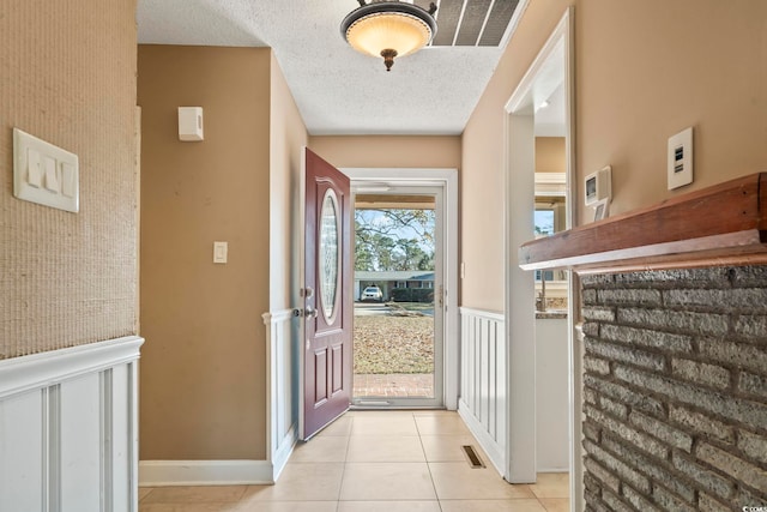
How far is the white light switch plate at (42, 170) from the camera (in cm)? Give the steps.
Opposite edges: (13, 128), (77, 213)
Actual size ≈ 20.5 cm
Size in pixels = sqrt((77 - 13)^2 + (213 - 128)^2) = 106 px
Focal length ≈ 460 px
Depth = focal length * actual size / size in pixels = 460 * 20.5 / 106 = 89.0 cm
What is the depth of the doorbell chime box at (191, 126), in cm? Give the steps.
Opposite edges: (190, 106), (190, 141)
Actual size ≈ 19.4 cm
Size in pixels = 141 - 106 = 35 px
Depth = focal length * actual size / size in pixels = 460 * 19.4 / 35 = 255.0 cm
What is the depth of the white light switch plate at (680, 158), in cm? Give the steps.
Opposite edges: (680, 131), (680, 187)
Actual size ≈ 13.0 cm
Size in pixels = 187 - 131 = 56 px
Depth = focal length * actual size / size in pixels = 460 * 13.0 / 56 = 106.8 cm
